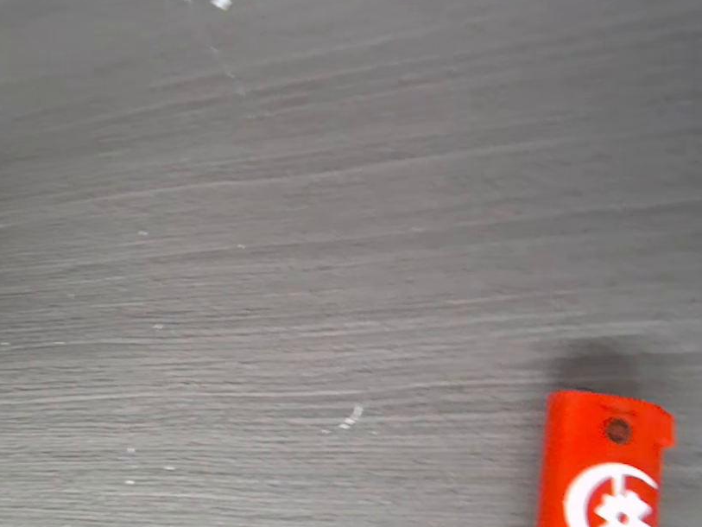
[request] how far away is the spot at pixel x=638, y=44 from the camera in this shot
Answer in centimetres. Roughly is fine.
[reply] Roughly 29 cm
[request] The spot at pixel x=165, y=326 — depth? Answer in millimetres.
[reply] Roughly 275 mm
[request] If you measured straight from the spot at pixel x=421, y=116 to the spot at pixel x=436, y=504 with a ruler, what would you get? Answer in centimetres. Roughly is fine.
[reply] Roughly 16 cm
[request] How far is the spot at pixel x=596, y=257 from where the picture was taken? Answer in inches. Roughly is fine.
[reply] Roughly 10 in
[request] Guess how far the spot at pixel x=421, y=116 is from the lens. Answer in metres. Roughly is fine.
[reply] Roughly 0.29 m
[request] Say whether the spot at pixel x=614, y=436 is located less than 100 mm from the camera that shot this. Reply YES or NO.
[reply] NO
